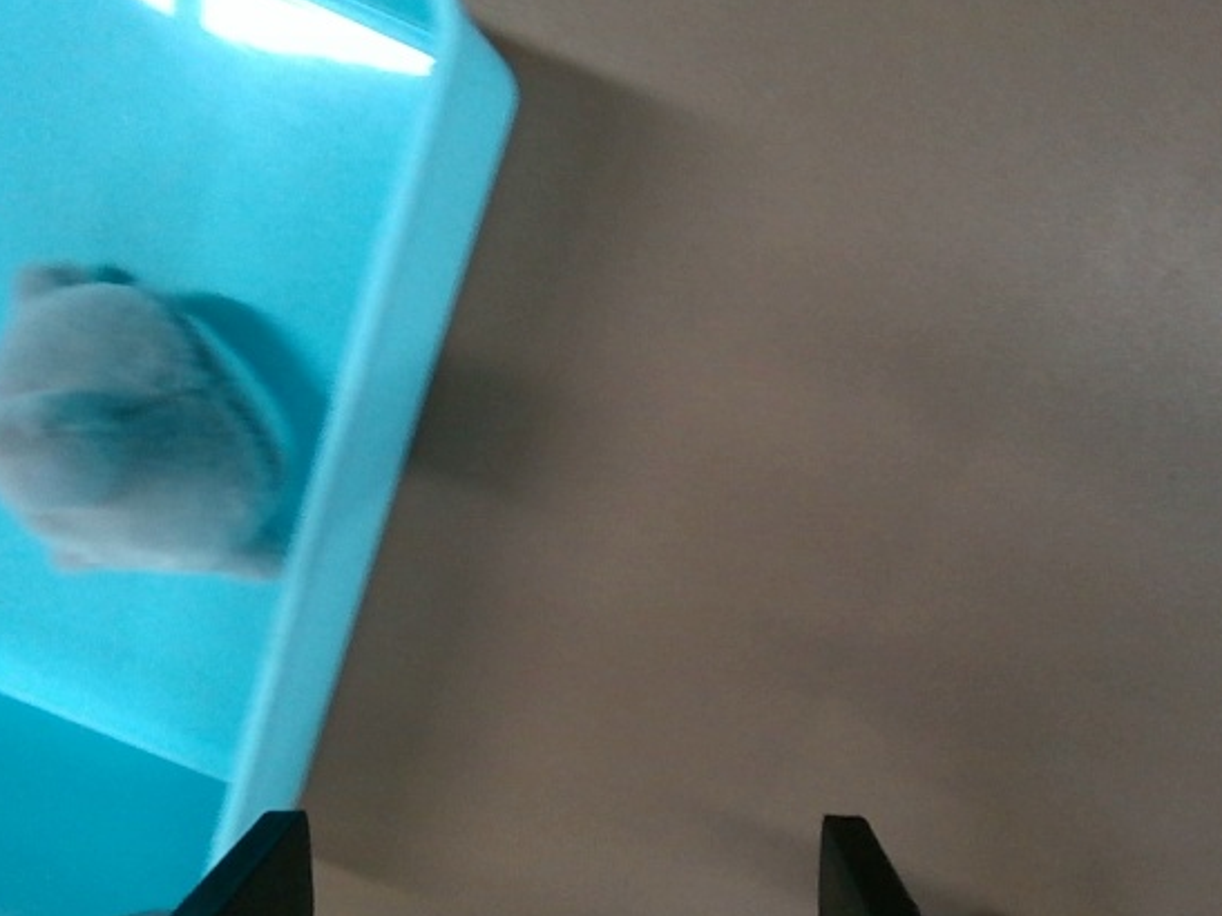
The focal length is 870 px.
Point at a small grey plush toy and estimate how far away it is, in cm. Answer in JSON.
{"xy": [123, 439], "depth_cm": 23.4}
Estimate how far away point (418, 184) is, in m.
0.174
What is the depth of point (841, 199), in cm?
25.9
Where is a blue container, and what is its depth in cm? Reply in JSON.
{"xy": [271, 153], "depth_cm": 27.1}
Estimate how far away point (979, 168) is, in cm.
25.2
